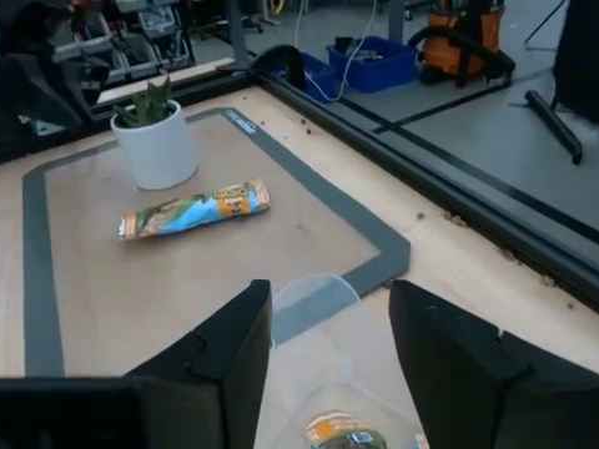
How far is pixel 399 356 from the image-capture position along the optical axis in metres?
0.10

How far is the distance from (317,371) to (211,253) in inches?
5.84

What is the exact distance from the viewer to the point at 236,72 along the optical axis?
65.9 centimetres

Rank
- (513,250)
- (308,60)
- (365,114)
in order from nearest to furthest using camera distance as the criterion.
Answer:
(513,250), (365,114), (308,60)

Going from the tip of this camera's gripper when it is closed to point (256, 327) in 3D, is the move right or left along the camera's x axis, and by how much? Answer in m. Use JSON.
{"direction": "left", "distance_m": 0.017}

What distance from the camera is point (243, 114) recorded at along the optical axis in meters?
0.58

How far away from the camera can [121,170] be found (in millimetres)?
488

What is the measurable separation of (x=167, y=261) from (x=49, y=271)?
10.9 centimetres

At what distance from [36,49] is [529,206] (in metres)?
1.73

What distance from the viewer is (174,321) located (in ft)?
0.98

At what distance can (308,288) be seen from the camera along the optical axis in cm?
31.0

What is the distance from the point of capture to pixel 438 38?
8.422ft

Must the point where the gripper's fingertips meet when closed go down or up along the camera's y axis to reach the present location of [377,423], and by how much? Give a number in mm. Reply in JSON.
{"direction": "down", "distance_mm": 92}

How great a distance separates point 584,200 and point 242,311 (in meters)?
1.94

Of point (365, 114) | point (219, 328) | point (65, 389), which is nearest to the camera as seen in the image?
point (65, 389)

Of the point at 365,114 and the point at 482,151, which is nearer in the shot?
the point at 482,151

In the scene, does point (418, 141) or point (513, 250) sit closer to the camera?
point (513, 250)

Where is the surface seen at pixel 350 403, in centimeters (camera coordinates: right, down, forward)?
(2.9, 10.5, 23.7)

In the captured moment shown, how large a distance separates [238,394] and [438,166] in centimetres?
201.8

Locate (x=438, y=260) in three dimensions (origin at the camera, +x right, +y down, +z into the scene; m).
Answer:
(0.109, 0.028, 0.318)

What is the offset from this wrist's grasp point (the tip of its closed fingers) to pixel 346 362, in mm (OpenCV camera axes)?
(21, 68, 149)

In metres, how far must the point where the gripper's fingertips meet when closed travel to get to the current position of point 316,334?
0.18

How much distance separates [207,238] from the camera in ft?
1.21

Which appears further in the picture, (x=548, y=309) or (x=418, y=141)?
(x=418, y=141)

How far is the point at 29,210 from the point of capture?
0.44 meters

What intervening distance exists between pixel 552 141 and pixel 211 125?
2.01 m

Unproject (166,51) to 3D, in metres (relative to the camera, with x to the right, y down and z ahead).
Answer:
(-0.681, -0.883, 2.059)
